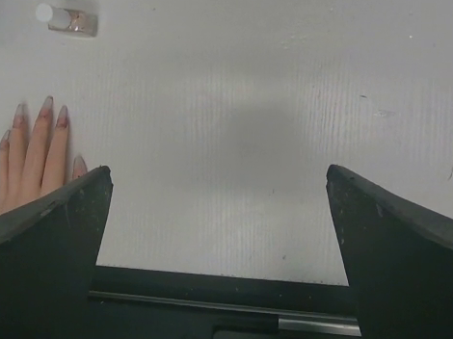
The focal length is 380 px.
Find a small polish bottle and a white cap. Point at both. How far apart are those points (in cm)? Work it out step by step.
Small polish bottle: pixel (80, 23), depth: about 34.8 cm
White cap: pixel (57, 17), depth: about 32.2 cm
Difference across the image: about 1.1 cm
Depth difference = 34.8 - 32.2 = 2.6 cm
Distance = sqrt(difference across the image^2 + depth difference^2) = sqrt(1.1^2 + 2.6^2) = 2.8 cm
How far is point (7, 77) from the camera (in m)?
0.382
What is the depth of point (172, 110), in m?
0.364
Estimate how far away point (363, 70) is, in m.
0.341
